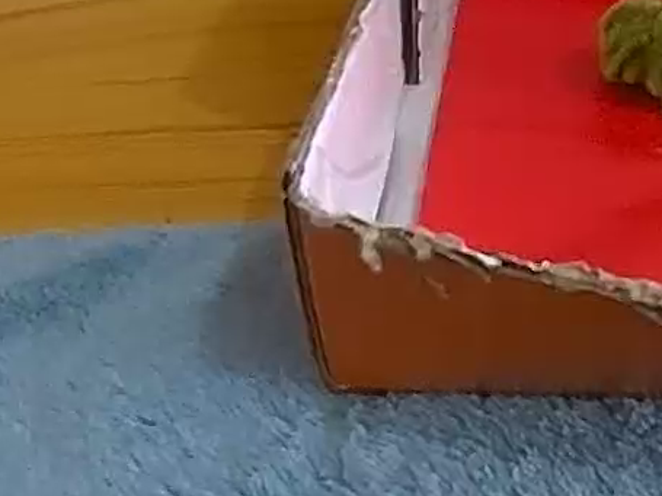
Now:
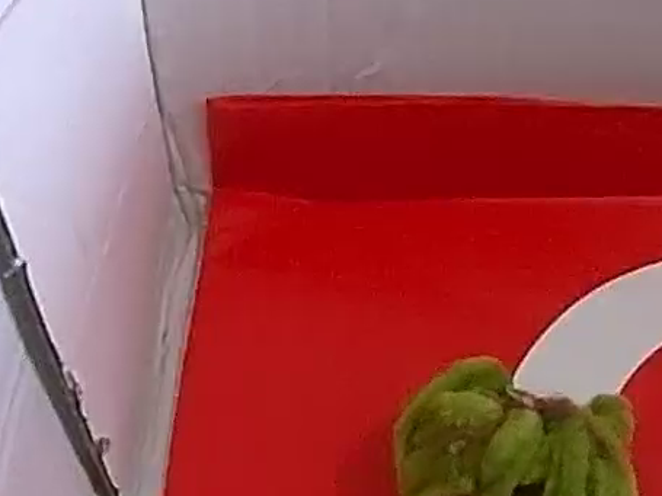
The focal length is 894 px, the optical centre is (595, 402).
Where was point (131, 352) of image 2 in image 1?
out of view
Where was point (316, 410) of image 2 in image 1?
[547, 42]
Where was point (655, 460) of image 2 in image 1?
out of view
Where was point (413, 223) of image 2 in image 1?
out of view
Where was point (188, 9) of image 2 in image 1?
out of view
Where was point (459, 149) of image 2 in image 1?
out of view
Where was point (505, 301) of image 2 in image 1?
out of view
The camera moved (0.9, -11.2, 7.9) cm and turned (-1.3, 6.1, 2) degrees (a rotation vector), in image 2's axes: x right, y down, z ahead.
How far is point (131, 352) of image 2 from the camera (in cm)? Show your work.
Match in image 1: out of view, so can't triangulate
Depth ~ 14.9 cm
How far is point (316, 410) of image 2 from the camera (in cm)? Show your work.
Match in image 1: (547, 42)
Lens distortion: too large to triangulate
Depth ~ 16.3 cm
